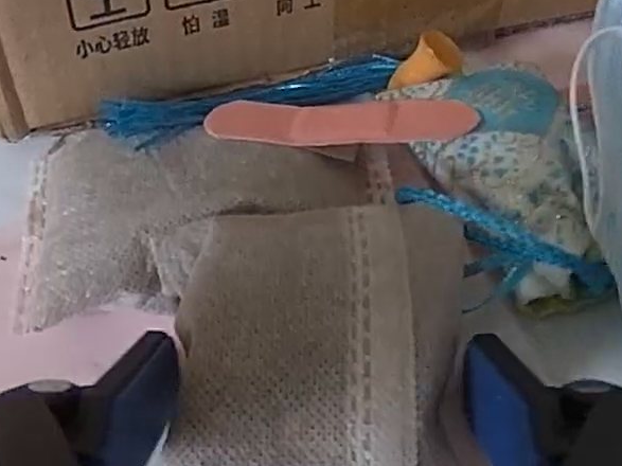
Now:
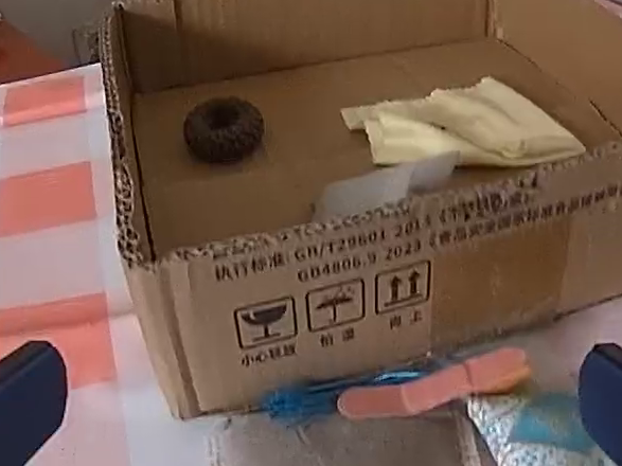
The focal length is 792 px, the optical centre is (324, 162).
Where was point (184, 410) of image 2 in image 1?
[6, 123]
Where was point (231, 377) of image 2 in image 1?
[65, 75]
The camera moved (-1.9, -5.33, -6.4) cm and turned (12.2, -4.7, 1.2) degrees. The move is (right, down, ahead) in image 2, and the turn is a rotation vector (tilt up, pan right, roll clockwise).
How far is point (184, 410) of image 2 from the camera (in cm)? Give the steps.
In image 1: (6, 123)
Lens distortion: too large to triangulate
Estimated depth ≈ 26.8 cm
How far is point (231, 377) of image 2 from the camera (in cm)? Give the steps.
In image 1: (65, 75)
Lens distortion: too large to triangulate
Estimated depth ≈ 26.5 cm
